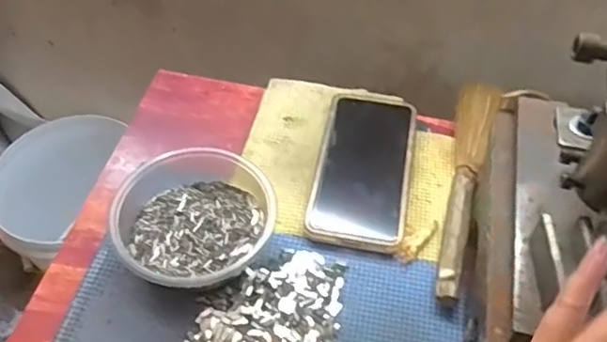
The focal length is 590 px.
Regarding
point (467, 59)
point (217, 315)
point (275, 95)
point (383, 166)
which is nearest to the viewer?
point (217, 315)

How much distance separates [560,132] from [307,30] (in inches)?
16.04

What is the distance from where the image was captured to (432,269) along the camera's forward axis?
0.441m

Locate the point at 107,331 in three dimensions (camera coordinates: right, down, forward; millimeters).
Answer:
(-138, 113, 414)

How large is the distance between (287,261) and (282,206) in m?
0.053

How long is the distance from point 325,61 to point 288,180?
320 mm

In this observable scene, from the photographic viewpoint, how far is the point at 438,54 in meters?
0.696

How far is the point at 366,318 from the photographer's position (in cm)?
41.8

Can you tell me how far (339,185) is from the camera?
47.9 cm

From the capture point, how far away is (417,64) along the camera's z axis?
28.42 inches

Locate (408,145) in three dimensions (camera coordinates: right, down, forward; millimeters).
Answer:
(90, -22, 506)

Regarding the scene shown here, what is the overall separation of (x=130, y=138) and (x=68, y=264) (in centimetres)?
13.3

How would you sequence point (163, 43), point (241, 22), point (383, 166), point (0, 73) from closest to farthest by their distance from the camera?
point (383, 166), point (241, 22), point (163, 43), point (0, 73)

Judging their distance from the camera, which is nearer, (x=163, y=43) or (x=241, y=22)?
(x=241, y=22)

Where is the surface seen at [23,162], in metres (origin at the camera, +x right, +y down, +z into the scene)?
(-0.487, -0.016, 1.029)

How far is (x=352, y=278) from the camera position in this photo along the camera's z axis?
1.431 ft

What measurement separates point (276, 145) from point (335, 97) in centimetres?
7.5

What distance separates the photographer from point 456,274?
0.418 meters

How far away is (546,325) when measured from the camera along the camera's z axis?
11.19 inches

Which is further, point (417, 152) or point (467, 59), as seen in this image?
point (467, 59)

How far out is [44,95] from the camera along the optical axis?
121.0 cm

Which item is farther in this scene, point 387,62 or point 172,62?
point 172,62

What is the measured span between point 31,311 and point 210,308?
133 millimetres
